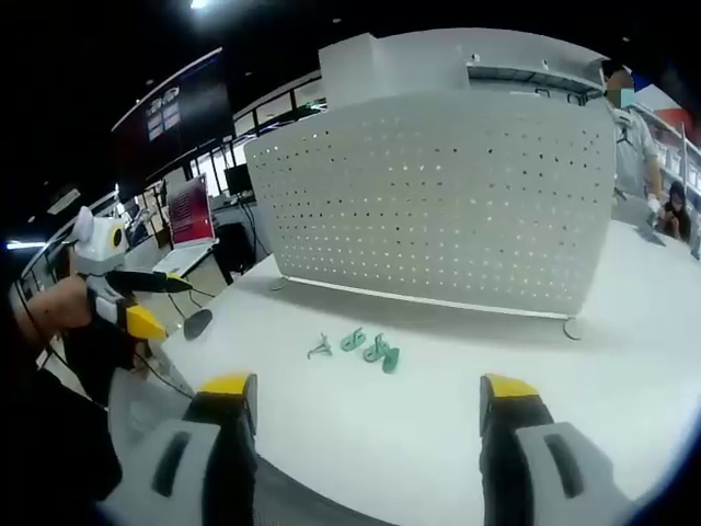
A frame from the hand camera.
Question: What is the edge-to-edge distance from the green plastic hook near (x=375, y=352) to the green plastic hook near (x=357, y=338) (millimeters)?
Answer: 22

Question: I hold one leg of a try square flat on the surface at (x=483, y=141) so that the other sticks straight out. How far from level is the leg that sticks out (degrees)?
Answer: 0

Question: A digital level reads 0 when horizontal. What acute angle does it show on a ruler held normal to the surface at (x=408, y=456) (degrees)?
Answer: 90

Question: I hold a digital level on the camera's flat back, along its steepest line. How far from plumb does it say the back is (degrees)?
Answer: 28

